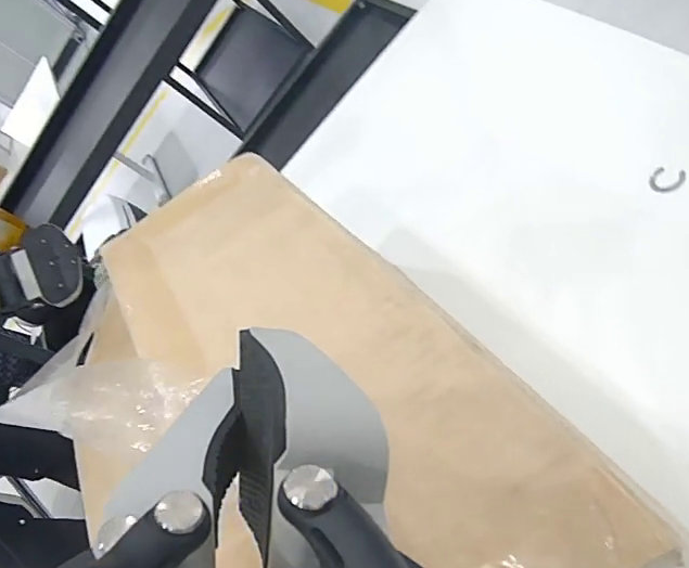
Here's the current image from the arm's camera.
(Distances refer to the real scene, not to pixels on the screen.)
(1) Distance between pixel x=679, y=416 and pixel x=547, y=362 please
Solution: Looks like 74 mm.
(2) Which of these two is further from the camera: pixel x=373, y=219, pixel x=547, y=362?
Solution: Pixel x=373, y=219 is more distant.
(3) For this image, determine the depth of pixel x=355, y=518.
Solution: It's about 75 mm away.
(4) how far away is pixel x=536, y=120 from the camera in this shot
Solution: Roughly 422 mm from the viewpoint.
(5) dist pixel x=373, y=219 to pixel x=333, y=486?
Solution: The distance is about 416 mm.
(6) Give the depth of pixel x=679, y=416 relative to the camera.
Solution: Its depth is about 286 mm.
